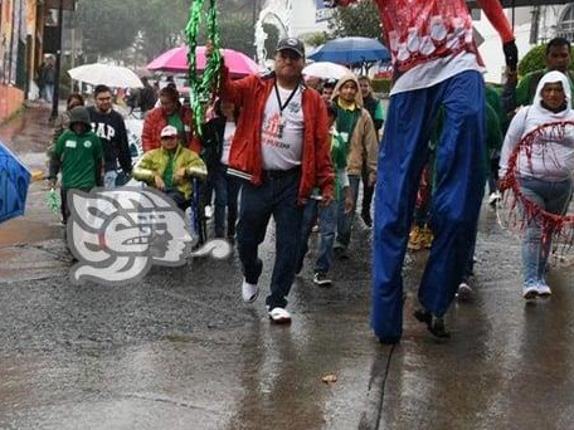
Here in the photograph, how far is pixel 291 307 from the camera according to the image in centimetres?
640

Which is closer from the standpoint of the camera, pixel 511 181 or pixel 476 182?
pixel 476 182

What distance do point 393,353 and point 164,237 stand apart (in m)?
4.19

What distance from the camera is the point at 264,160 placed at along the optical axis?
575 cm

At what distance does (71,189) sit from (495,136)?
4.00 metres

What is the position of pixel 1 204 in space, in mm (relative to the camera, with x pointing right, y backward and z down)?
(-1746, -5624, -64)

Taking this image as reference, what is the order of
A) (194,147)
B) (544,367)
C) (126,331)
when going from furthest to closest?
(194,147)
(126,331)
(544,367)

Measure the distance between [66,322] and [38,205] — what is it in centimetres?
656

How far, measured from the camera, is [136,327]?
5.85 m

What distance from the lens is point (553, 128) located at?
6255 millimetres

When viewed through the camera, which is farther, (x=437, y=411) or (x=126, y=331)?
(x=126, y=331)

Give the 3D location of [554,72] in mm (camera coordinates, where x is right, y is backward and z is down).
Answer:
(1808, -6406, -969)

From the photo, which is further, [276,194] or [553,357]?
[276,194]

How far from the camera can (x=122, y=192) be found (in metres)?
9.16

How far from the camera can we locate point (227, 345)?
530 cm

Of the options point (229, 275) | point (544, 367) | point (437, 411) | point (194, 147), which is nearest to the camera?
point (437, 411)

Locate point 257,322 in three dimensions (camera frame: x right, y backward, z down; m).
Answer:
(-0.19, -5.90, 0.68)

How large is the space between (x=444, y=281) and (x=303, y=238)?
1.37 meters

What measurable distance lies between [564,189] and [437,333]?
1.74 metres

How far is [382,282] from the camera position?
198 inches

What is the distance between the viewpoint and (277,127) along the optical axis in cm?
572

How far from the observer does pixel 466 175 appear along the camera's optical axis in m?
4.85

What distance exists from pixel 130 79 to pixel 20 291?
20.1 ft
